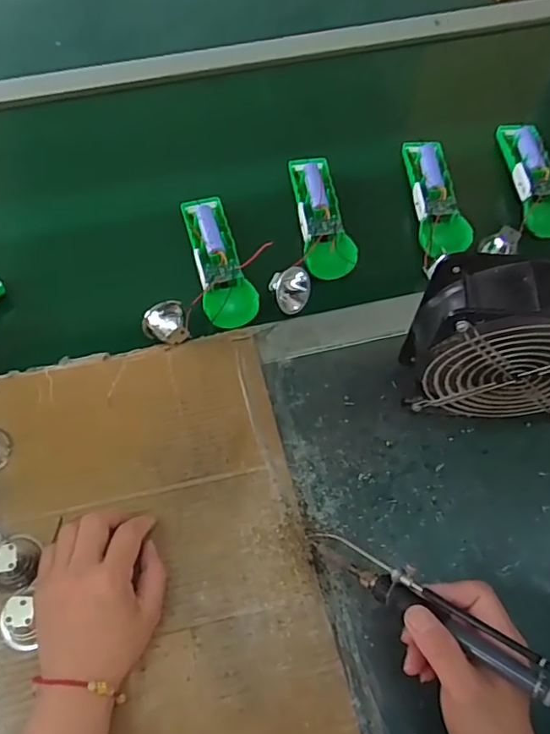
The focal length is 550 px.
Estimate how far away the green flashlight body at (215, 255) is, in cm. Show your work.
Edges: (207, 198), (236, 328)
Physical size ≈ 13.3 cm
Size in the image = sqrt((236 - 207)^2 + (328 - 198)^2) = 133 px
Depth = focal length * physical size / size in the image = 550 * 13.3 / 133 = 55.0 cm
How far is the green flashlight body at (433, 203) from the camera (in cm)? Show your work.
Edges: (422, 141), (450, 254)
Physical size ≈ 12.0 cm
Size in the image = sqrt((450 - 422)^2 + (254 - 141)^2) = 116 px
Depth = focal length * physical size / size in the image = 550 * 12.0 / 116 = 56.9 cm
